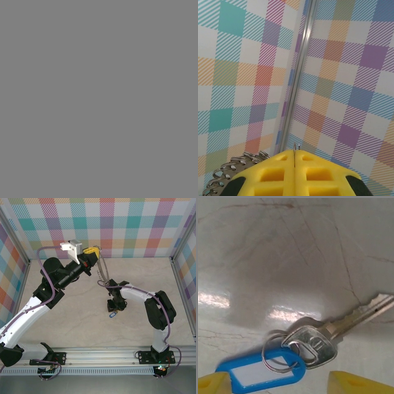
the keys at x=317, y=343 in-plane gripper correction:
17 millimeters right and 6 millimeters up.
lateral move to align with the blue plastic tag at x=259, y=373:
9 millimeters left.
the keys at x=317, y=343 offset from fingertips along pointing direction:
18 millimeters.
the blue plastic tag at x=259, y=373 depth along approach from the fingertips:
21 millimeters.
